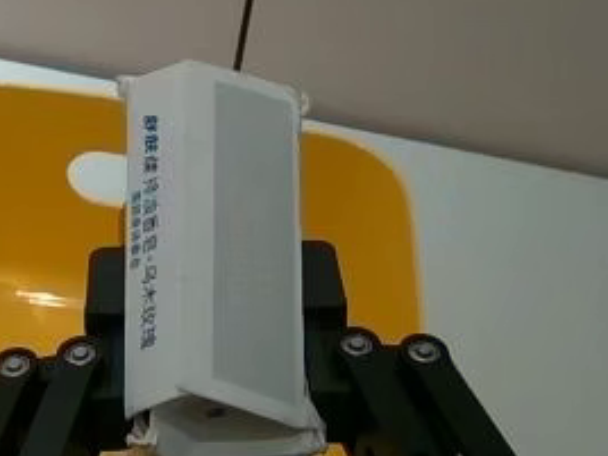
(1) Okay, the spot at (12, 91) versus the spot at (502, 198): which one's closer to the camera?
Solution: the spot at (12, 91)
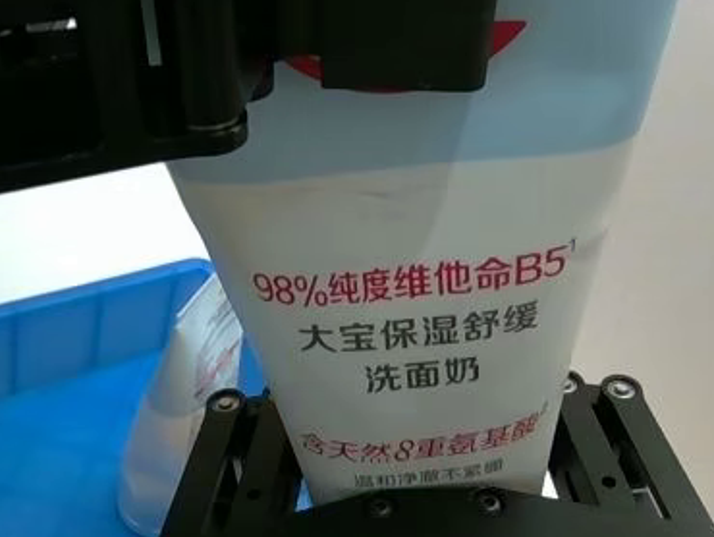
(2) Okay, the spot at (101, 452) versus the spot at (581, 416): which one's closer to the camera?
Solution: the spot at (581, 416)
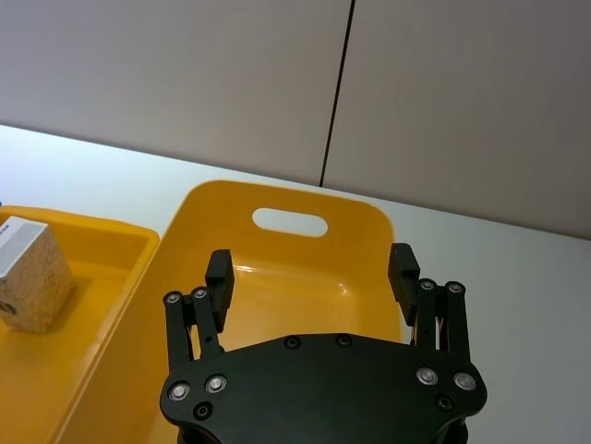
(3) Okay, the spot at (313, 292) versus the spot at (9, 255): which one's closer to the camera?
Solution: the spot at (9, 255)
